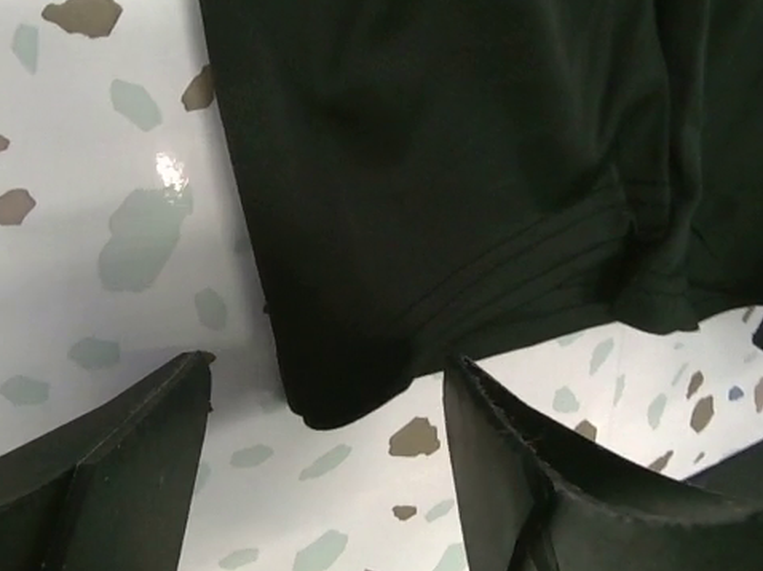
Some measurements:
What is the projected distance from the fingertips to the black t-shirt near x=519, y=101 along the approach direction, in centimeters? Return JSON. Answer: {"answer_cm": 5.8}
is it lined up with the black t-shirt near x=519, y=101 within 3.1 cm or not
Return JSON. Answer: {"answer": false}
